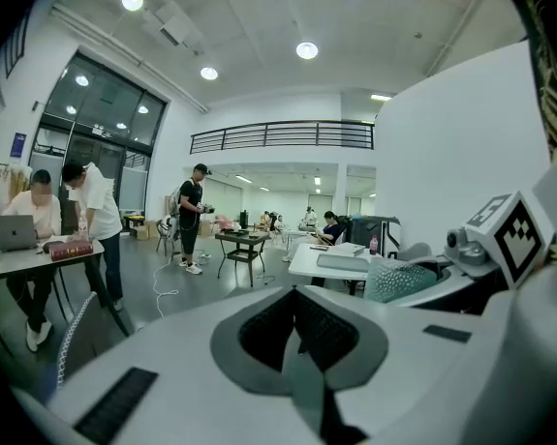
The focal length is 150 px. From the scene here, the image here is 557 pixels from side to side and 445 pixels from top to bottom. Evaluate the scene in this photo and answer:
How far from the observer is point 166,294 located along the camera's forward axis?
140.7 centimetres

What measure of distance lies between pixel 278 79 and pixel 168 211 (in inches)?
210.61

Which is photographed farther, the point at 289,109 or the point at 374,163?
the point at 289,109

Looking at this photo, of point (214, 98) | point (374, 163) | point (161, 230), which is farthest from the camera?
point (214, 98)

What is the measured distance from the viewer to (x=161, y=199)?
417.4cm

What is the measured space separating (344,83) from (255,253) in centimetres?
499.6

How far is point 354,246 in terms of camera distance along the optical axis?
3.798 feet

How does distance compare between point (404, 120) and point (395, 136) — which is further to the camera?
point (395, 136)

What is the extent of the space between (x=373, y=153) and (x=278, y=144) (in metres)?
2.56

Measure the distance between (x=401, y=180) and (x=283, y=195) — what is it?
202.30 inches

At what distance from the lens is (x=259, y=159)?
154.04 inches

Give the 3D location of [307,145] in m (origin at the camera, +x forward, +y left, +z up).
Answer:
(3.511, -0.744, 2.032)

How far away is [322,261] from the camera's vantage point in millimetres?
906

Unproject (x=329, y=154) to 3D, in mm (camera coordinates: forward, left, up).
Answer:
(3333, -1281, 1728)

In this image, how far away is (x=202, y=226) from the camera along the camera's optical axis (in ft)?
18.47

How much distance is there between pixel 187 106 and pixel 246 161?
11.498 ft

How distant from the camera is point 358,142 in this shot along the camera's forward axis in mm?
3216

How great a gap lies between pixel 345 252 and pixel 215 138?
539.4 centimetres

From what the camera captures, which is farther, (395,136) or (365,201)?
(365,201)

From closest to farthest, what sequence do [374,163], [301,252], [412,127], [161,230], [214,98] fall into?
1. [301,252]
2. [412,127]
3. [161,230]
4. [374,163]
5. [214,98]

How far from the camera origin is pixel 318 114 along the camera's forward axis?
139.12 inches

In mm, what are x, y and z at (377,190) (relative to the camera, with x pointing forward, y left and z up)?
(2913, -2282, 741)

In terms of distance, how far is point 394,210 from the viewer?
2.10 meters
